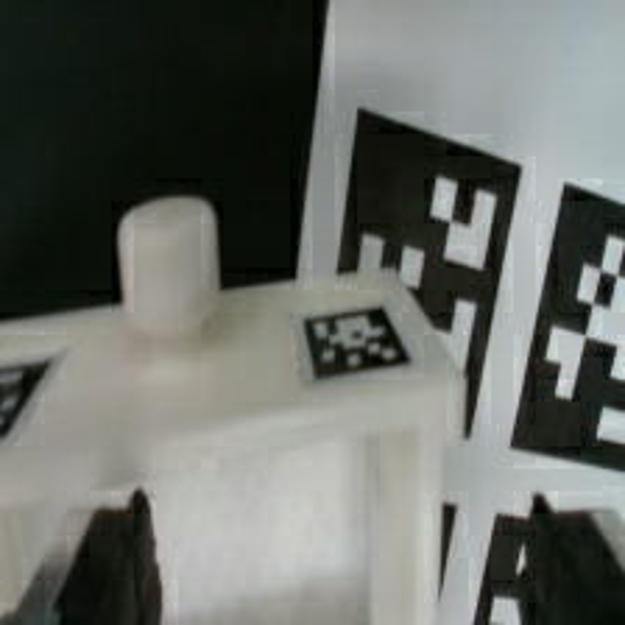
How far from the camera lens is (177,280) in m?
0.086

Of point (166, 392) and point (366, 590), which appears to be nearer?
point (166, 392)

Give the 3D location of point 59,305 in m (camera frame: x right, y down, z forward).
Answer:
(-0.065, 0.000, 0.112)

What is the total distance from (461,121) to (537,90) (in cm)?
2.2

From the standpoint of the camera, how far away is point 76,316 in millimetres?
111

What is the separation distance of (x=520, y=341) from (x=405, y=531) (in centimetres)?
5.9

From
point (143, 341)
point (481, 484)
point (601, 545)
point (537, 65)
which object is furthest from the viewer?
point (481, 484)

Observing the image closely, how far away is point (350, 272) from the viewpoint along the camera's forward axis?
123 millimetres

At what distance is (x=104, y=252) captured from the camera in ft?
0.367

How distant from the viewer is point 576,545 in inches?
2.90

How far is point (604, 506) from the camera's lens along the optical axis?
15.2 centimetres

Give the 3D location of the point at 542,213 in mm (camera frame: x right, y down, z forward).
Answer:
(66, -15, 129)

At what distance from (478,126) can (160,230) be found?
0.085 metres

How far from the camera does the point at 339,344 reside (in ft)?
0.317

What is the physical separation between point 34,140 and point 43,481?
0.176 ft

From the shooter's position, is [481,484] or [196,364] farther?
[481,484]

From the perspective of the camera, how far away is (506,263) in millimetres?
130

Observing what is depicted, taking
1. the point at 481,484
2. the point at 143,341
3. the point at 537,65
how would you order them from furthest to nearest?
the point at 481,484 → the point at 537,65 → the point at 143,341

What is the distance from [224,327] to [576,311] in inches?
4.20

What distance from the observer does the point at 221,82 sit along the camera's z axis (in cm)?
10.9

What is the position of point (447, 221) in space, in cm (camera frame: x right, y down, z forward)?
(3.7, -1.4, 12.5)

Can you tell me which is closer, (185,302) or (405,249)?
(185,302)

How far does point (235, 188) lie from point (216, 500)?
5.0cm
